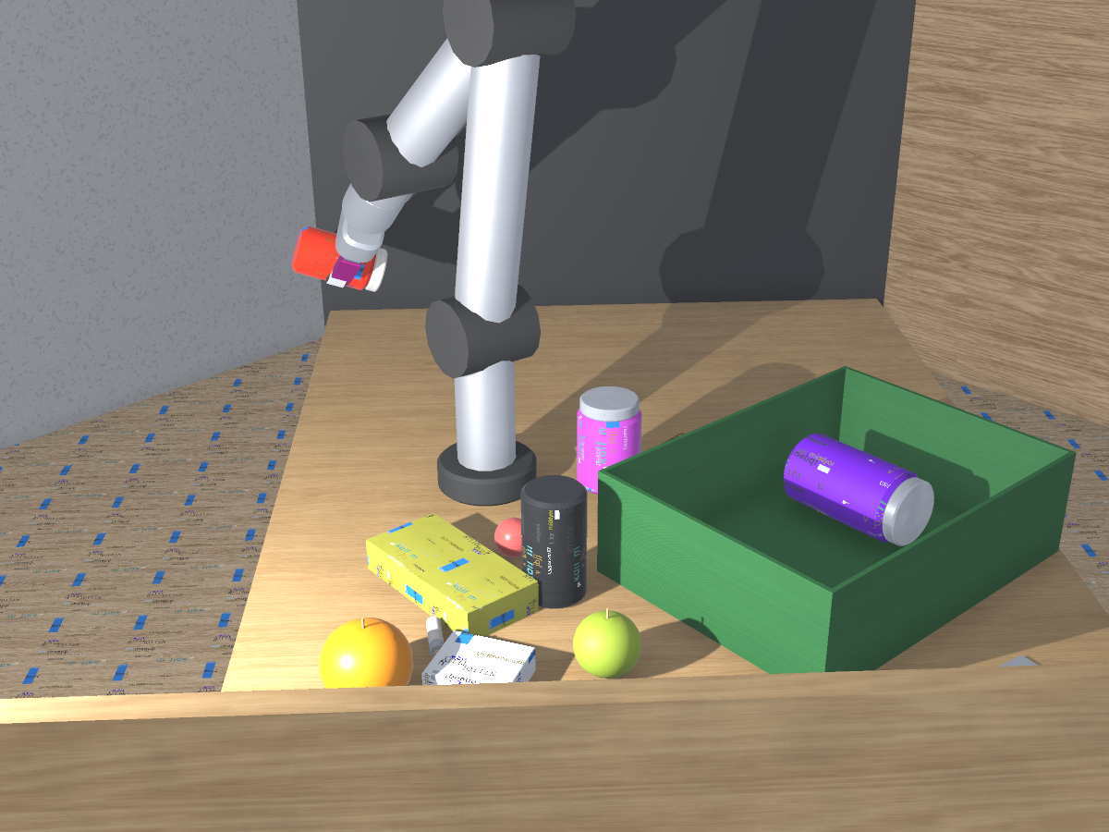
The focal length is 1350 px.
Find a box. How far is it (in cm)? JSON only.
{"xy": [479, 661], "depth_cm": 123.7}
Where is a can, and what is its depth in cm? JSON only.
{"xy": [554, 539], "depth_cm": 132.1}
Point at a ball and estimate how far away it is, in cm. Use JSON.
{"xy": [509, 537], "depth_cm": 142.5}
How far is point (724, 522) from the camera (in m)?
1.51
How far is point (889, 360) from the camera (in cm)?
192.3
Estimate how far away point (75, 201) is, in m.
3.66
